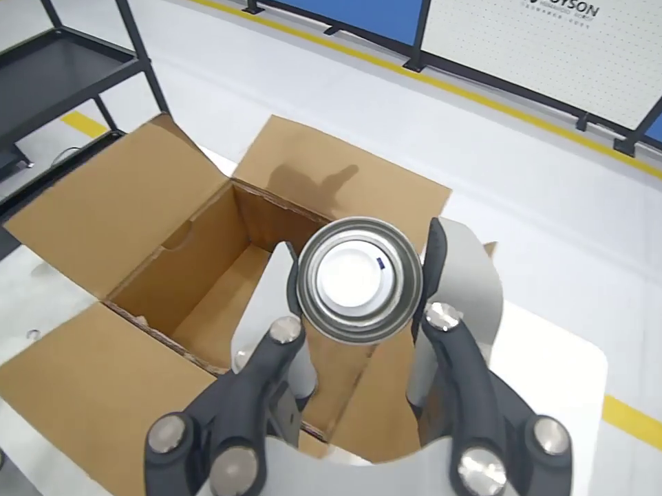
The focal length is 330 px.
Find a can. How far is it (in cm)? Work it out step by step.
Location: (360, 270)
Opposite edges: (357, 344), (361, 217)
Apparent size = √((361 - 357)² + (344 - 217)²) = 127 px
True size ≈ 4.1 cm
Depth = focal length · true size / apparent size = 330 · 4.1 / 127 = 10.7 cm
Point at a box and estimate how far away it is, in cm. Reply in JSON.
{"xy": [171, 242], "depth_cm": 42.7}
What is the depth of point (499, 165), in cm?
177.8
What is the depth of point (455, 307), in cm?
9.3
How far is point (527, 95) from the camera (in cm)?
213.1
